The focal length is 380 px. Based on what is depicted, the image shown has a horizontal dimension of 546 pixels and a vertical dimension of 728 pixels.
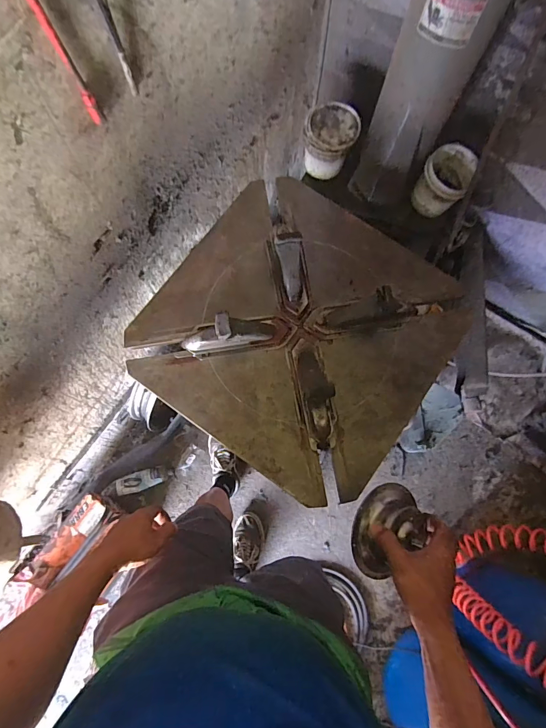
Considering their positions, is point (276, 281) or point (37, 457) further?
point (37, 457)

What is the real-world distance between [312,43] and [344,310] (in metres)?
0.814

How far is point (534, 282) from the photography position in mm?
1493

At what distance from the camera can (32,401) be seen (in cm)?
79.5

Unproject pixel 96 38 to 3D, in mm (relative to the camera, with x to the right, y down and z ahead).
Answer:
(-236, -425, 552)

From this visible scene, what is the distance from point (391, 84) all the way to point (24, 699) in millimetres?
1181

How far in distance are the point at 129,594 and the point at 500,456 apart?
150.4 centimetres

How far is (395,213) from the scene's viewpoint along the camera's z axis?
1107 millimetres

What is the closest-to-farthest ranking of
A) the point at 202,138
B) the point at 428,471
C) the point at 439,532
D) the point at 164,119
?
the point at 439,532 → the point at 164,119 → the point at 202,138 → the point at 428,471

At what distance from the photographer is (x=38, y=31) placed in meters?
0.476

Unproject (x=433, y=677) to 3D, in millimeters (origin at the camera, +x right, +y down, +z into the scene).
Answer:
(180, 353, 393)

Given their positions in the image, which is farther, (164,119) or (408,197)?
(408,197)

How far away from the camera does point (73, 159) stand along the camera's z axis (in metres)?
0.602

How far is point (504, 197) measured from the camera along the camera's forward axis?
127.3 centimetres

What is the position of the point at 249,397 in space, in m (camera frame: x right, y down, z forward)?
(-0.047, 0.074, 0.752)

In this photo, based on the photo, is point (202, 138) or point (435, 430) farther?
point (435, 430)

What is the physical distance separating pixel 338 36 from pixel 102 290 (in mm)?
962

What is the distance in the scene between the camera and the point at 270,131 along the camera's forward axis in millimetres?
1171

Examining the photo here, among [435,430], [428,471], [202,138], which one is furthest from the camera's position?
[428,471]

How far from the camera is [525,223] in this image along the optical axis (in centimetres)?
132.2

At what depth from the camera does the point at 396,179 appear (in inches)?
41.08

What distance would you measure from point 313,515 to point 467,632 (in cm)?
57.7

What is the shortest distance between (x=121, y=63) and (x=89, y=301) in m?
0.398
